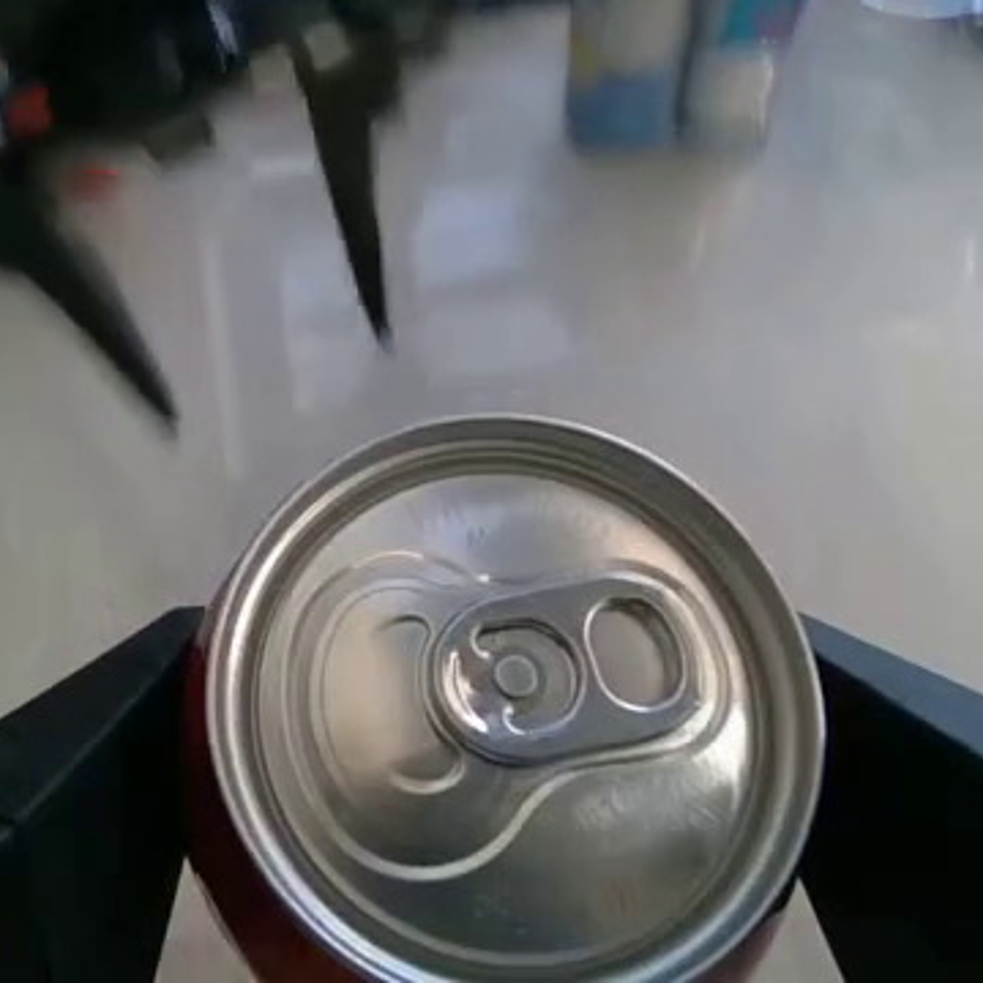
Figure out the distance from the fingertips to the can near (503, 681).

Approximately 22 mm.

